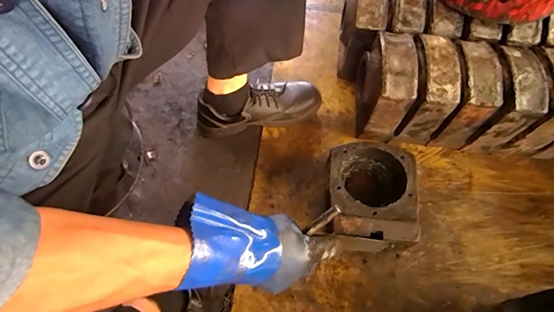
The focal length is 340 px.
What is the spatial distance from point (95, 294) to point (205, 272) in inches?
4.08

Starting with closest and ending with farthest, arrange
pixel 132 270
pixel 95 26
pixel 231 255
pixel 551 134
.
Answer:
pixel 95 26, pixel 132 270, pixel 231 255, pixel 551 134

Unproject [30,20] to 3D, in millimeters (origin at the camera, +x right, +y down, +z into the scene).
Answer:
(-142, -78, 195)

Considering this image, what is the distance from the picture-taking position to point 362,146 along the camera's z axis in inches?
25.54

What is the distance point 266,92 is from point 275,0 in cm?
20.6

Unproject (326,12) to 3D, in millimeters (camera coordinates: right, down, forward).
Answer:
(137, -397, 941)

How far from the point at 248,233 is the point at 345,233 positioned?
0.799 feet

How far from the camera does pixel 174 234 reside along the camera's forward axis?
335 millimetres

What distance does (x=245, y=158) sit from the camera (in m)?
0.728

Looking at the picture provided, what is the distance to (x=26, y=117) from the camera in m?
0.250

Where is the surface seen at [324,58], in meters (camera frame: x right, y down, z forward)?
(0.120, -0.247, 0.861)

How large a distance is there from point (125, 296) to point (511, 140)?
75.3cm

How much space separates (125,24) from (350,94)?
0.627 metres

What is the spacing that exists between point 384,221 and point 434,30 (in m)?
0.400

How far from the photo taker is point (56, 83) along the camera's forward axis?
9.27 inches

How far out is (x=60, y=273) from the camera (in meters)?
0.254

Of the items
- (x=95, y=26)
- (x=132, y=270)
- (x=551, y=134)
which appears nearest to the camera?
(x=95, y=26)

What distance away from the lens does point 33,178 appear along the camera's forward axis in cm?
30.7

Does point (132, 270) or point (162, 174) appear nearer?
point (132, 270)

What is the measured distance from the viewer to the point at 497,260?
643 mm

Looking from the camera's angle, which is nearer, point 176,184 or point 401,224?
point 401,224

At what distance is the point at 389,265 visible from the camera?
0.636 m

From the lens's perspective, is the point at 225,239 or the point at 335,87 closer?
the point at 225,239
